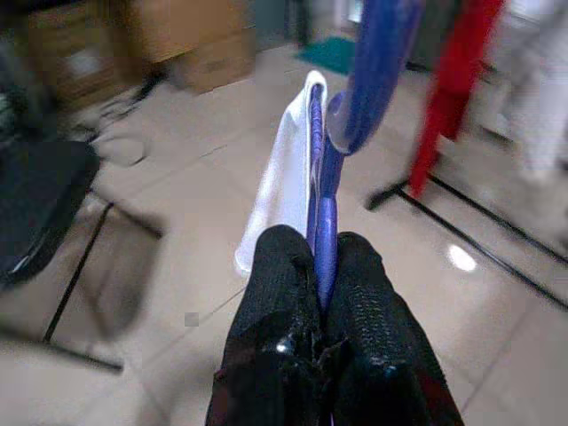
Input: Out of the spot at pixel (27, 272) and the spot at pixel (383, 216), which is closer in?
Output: The spot at pixel (27, 272)
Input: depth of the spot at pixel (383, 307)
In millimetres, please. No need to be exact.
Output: Approximately 65 mm
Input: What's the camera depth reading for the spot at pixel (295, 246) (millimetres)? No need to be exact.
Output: Approximately 78 mm
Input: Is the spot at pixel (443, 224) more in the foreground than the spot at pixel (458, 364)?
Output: No
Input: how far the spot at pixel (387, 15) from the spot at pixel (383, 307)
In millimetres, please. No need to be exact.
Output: Approximately 49 mm
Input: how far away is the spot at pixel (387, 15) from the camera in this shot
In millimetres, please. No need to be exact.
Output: Approximately 55 mm
